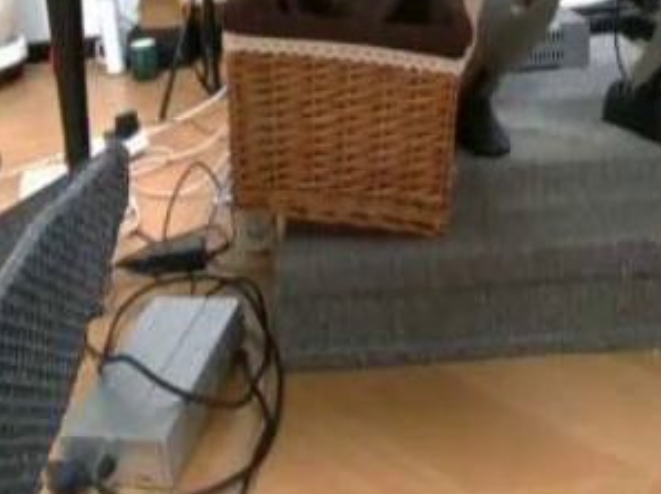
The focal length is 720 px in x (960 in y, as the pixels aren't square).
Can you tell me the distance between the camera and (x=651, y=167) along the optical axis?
106.4 cm

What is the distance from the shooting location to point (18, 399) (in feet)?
0.29

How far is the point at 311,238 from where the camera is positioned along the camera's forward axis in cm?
97.4

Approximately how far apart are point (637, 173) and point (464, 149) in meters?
0.28

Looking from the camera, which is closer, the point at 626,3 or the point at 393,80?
the point at 393,80

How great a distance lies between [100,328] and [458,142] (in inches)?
24.14

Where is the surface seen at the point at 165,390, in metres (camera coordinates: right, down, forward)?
(-0.192, 0.124, 0.862)

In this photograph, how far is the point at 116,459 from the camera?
2.680 feet

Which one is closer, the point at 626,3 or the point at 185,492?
the point at 185,492

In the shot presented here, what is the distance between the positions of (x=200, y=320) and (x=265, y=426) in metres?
0.17

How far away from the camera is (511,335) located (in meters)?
0.93

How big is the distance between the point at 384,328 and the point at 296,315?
11.5 cm

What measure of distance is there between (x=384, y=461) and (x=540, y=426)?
0.18m

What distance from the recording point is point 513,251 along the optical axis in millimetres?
903

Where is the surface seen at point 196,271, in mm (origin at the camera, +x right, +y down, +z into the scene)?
(-221, 28, 1213)

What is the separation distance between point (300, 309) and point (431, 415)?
7.73 inches

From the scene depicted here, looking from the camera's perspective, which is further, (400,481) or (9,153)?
(9,153)

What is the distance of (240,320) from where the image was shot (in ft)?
3.30

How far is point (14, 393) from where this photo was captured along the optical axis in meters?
0.09

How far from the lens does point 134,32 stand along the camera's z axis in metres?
2.39

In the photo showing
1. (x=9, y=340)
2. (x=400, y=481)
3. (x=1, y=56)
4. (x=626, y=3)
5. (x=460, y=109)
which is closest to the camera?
(x=9, y=340)

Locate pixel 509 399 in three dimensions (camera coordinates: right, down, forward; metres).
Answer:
(0.216, 0.136, 0.869)

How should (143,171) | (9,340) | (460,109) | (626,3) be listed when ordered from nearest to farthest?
(9,340) < (460,109) < (143,171) < (626,3)
